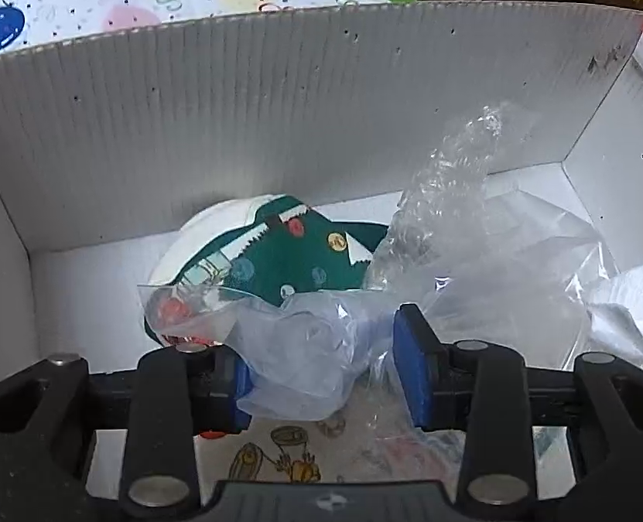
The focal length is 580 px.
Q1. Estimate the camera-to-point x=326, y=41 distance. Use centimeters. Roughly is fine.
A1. 17 cm

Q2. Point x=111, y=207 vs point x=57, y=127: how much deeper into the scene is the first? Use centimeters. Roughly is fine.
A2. 4 cm

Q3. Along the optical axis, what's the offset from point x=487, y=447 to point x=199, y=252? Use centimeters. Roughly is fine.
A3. 11 cm

